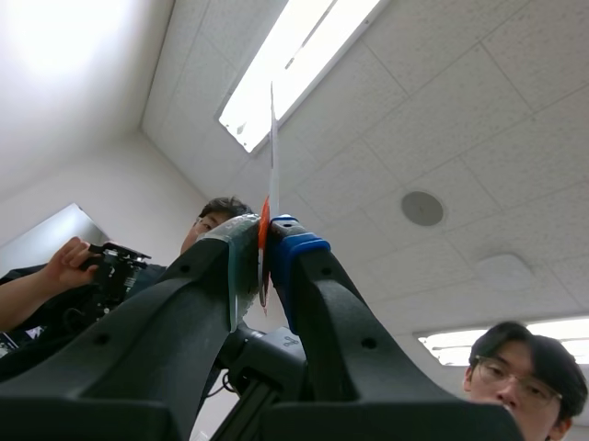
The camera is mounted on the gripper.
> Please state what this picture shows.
The picture shows a dark robotic gripper holding a thin object upright, viewed from below, with two people in a room in the background.
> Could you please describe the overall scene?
The view looks upward past a dark gripper, which holds a thin white and orange-red object between its fingers, one of which has a blue band near its tip. Behind it, one person on the left has a hand on a black device, and another person wearing glasses appears at the lower right. The room has pale walls and a tiled white ceiling with bright rectangular lights and a round grey fixture.
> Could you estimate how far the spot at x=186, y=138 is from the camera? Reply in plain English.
The distance between the camera and the spot at x=186, y=138 comes out to 7.3 ft.
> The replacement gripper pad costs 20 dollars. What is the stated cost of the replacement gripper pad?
The replacement gripper pad costs 20 dollars.
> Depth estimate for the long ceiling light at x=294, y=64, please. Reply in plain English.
The picture puts the long ceiling light at x=294, y=64 at a depth of 4.8 ft.
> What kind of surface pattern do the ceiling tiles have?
Fine speckles
